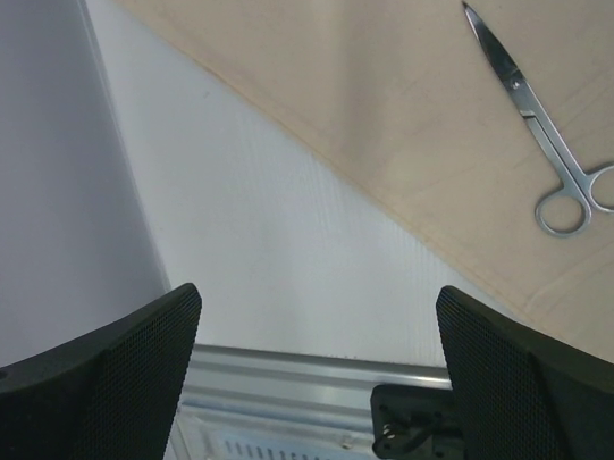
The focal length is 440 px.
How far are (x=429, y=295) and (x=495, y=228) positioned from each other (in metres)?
0.062

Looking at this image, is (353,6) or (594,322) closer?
(353,6)

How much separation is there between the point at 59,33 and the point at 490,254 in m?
0.307

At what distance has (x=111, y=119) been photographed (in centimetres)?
30.8

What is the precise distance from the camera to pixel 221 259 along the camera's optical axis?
0.328 metres

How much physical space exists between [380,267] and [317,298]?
55 millimetres

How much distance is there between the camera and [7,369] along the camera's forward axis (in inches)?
2.97

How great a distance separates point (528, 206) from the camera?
0.789 feet

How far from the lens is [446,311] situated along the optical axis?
0.136m

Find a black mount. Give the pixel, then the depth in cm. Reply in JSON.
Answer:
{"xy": [415, 418], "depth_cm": 33.3}

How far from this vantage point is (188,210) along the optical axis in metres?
0.319

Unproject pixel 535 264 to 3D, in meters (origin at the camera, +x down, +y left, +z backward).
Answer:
(0.020, -0.133, -0.252)

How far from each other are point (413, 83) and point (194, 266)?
20.6 cm

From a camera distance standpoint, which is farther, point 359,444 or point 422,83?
point 359,444

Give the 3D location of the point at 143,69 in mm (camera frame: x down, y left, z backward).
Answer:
(-102, 104, -284)

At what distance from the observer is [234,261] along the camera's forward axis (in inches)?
12.79

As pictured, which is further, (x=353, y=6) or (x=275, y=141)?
(x=275, y=141)

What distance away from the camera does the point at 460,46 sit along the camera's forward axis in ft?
0.719
